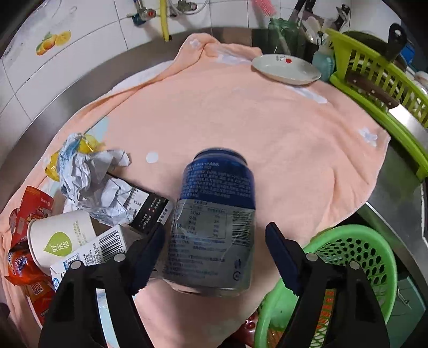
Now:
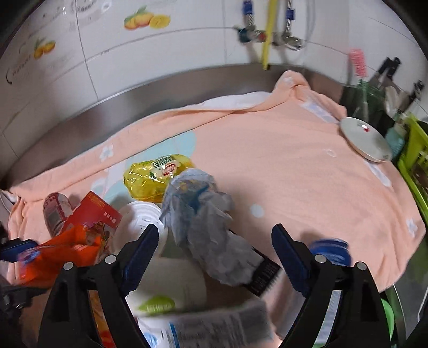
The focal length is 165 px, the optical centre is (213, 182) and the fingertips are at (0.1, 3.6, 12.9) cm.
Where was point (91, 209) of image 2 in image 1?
[31, 200]
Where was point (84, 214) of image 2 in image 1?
[27, 205]
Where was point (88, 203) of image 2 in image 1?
[28, 196]
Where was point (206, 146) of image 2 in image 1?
[115, 123]
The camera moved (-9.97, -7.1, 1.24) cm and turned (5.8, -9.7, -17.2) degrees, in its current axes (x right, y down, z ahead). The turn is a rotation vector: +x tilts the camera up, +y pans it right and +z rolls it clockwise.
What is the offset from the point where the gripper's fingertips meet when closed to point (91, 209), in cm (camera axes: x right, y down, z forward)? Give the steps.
Match in image 1: (31, 200)
Lens distortion: too large to triangulate
Estimated depth ~ 15.0 cm
Right of the camera ~ -14.0 cm
Down from the camera ~ 3.2 cm
Offset = (right, down, depth) - fingertips = (-14.0, 3.2, 15.0) - (0.1, 3.6, 12.9) = (-14.1, -0.4, 2.1) cm
Is that point where the fingertips would close? no
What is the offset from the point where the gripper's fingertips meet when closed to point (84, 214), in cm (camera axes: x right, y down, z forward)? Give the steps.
Match in image 1: (27, 205)
Lens distortion: too large to triangulate
Estimated depth ~ 14.2 cm
Right of the camera ~ -14.6 cm
Down from the camera ~ 3.6 cm
Offset = (right, down, depth) - fingertips = (-14.6, 3.6, 14.2) - (0.1, 3.6, 12.9) = (-14.7, 0.0, 1.3) cm
Is that point where the fingertips would close? no
